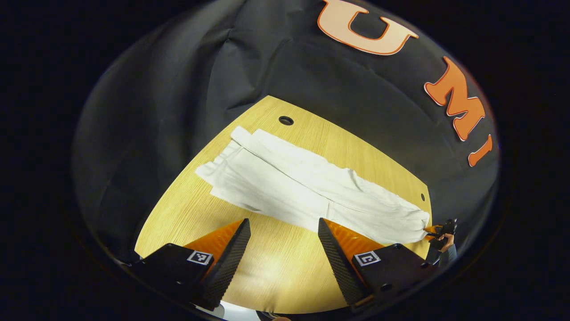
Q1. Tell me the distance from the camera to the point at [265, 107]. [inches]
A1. 19.4 inches from the camera.

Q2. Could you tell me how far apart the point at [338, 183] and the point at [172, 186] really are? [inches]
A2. About 15.6 inches apart.

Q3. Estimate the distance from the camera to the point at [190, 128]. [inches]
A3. 20.4 inches from the camera.

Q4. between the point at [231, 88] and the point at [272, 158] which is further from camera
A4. The point at [231, 88], I'd say.

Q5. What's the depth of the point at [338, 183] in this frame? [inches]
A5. Around 14.2 inches.

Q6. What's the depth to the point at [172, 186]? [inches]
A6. Estimated at 8.6 inches.

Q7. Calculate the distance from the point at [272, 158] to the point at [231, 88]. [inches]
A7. 13.7 inches

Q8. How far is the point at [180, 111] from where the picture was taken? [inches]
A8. The camera is 16.8 inches from the point at [180, 111].

